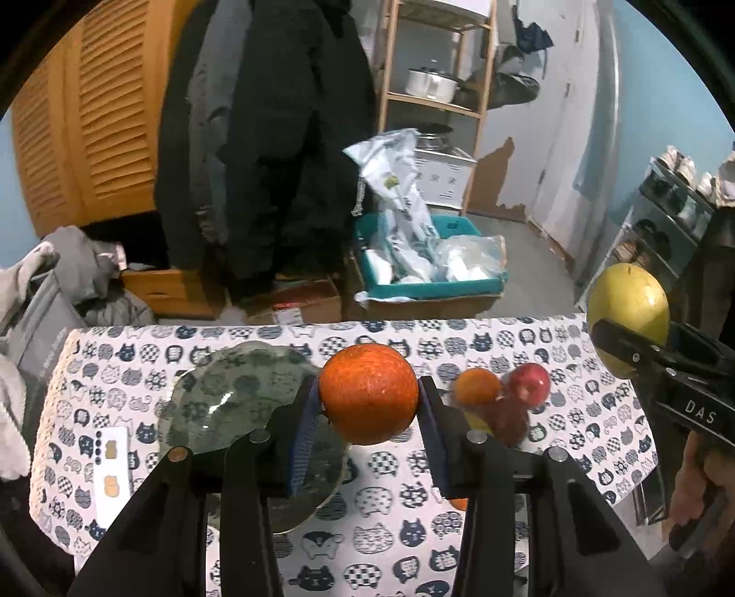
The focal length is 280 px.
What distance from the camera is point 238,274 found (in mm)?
577

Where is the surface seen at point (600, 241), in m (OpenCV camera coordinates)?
(1.289, -0.377, 1.116)

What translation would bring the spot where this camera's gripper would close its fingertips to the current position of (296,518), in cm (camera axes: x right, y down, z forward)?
(-6.8, 17.1, 8.5)

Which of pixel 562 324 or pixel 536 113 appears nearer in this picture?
pixel 562 324

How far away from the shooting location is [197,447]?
296 mm

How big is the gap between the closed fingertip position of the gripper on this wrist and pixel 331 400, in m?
0.030

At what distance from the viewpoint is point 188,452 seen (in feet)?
0.204

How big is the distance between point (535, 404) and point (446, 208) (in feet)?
2.112

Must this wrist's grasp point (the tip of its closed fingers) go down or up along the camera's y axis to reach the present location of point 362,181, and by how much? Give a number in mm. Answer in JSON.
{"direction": "up", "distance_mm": 280}

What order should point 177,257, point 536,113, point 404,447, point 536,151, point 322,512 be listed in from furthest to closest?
point 536,151 → point 536,113 → point 177,257 → point 404,447 → point 322,512

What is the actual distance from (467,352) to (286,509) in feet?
1.160

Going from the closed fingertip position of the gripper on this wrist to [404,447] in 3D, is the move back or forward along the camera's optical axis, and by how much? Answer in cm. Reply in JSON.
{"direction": "forward", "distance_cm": 19.0}

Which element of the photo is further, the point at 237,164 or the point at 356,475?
the point at 237,164

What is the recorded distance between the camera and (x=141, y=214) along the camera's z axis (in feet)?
1.798

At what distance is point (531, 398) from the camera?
1.148 ft

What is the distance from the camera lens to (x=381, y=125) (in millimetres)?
632

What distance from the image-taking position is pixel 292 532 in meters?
0.239

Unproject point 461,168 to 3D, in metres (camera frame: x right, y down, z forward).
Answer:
(0.275, -0.405, 0.704)

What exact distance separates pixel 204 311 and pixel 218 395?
58.2cm

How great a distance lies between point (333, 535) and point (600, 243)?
1708 millimetres

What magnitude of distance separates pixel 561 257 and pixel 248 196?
184.1 centimetres

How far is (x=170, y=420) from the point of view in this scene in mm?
298

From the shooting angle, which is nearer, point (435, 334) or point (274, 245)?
point (435, 334)

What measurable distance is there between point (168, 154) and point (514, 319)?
77.5 cm

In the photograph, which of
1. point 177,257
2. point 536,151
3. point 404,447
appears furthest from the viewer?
point 536,151

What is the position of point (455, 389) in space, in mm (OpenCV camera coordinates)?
(126, 111, 370)

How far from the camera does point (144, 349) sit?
35.7cm
